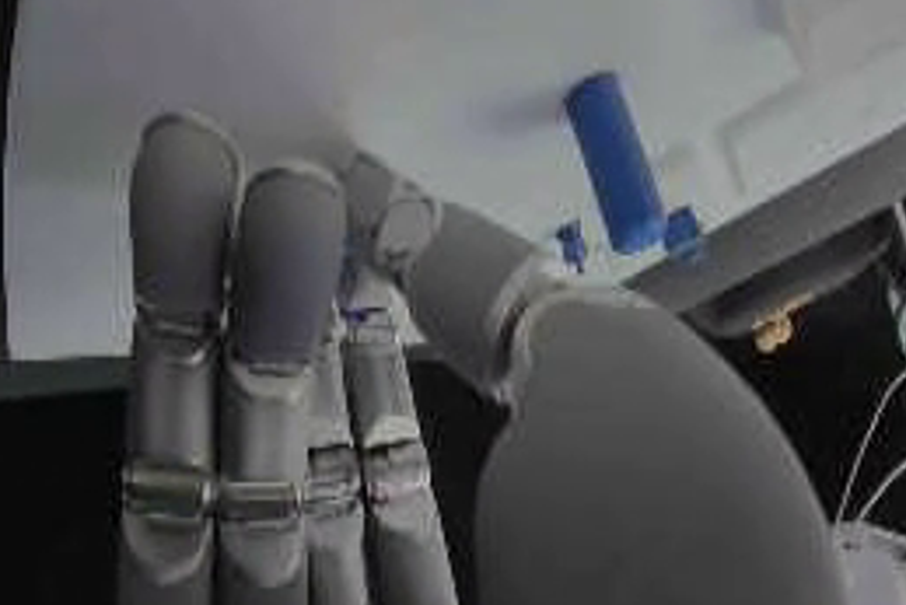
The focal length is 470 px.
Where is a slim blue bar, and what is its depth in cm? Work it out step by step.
Location: (610, 141)
Edge pixels: (588, 77), (644, 247)
Size in the image = √((644 - 588)² + (247 - 77)²) = 179 px
Actual size ≈ 4.0 cm
Depth = focal length · actual size / size in the image = 470 · 4.0 / 179 = 10.5 cm
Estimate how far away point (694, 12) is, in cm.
10.8
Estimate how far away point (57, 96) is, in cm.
6.2
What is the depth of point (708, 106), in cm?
15.7
